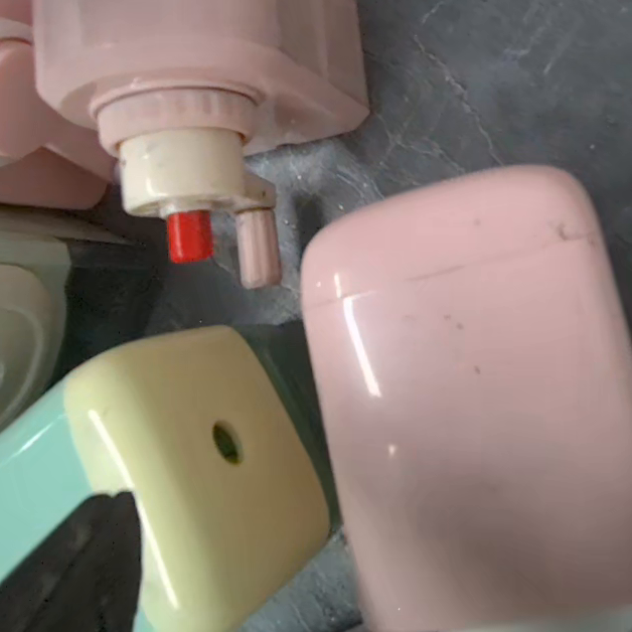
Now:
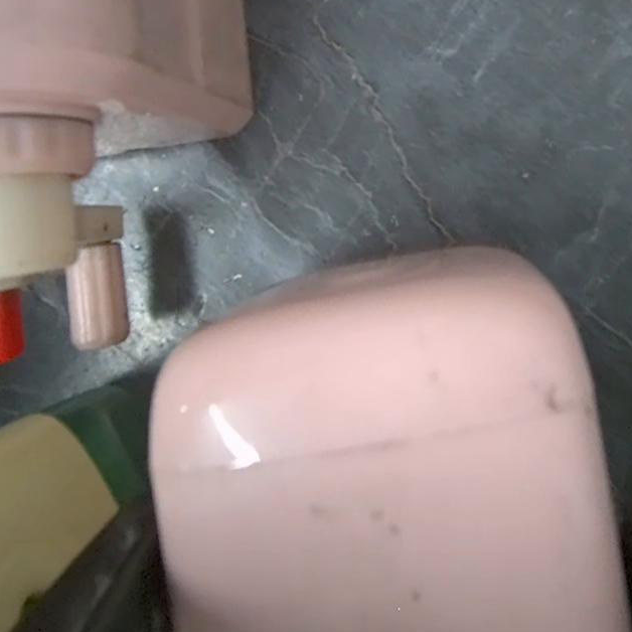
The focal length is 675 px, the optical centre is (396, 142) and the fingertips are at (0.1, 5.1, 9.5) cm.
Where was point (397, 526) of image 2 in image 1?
[461, 324]
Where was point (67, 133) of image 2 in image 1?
[239, 103]
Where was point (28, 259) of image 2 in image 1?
[216, 183]
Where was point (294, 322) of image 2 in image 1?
[387, 206]
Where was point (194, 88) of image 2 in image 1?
[322, 79]
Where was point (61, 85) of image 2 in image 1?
[234, 65]
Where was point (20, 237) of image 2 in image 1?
[211, 169]
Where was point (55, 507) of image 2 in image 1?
[234, 378]
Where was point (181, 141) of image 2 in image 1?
[316, 137]
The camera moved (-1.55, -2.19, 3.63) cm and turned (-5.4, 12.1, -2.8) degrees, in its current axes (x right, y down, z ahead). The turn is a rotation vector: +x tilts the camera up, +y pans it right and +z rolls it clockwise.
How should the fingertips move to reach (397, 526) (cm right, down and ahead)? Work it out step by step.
Match in image 1: (461, 324)
Lens distortion: small
Corrected for the turn = (461, 324) rotated by (5.4, -12.1, 2.8) degrees = (311, 257)
Parallax in y = 257 − 526 = -269 px
Pixels from centre = 257 − 142 = 115 px
Depth = (focal length × move down − pixels from centre × move ahead) / parallax = (675 × (-2.19) − 115 × 3.63) / (-269) = (-1478.25 − 417.45) / (-269) = -1895.7 / (-269) = 7.0 cm
Right of the camera ≈ 0.0 cm
Down from the camera ≈ 3.8 cm
Offset = (right, down, depth) − fingertips = (0.0, 3.8, 7.0) − (0.1, 5.1, 9.5) = (-0.1, -1.3, -2.5) cm
Would the fingertips close on that exact spot? no
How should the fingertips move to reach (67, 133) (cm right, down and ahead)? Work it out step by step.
Match in image 1: (239, 103)
Lens distortion: small
Corrected for the turn = (239, 103) rotated by (5.4, -12.1, 2.8) degrees = (80, 21)
Parallax in y = 21 − 133 = -112 px
Pixels from centre = 21 − 142 = -121 px
Depth = (focal length × move down − pixels from centre × move ahead) / parallax = (675 × (-2.19) − (-121) × 3.63) / (-112) = (-1478.25 − (-439.23)) / (-112) = -1039.02 / (-112) = 9.3 cm
Right of the camera = (x − centre x) × depth / focal length = (67 − 396) × 9.3 / 675 = -4.5 cm
Down from the camera = (y − centre y) × depth / focal length = (133 − 142) × 9.3 / 675 = -0.1 cm
Offset = (right, down, depth) − fingertips = (-4.5, -0.1, 9.3) − (0.1, 5.1, 9.5) = (-4.6, -5.2, -0.2) cm
Would the fingertips close on that exact spot? no
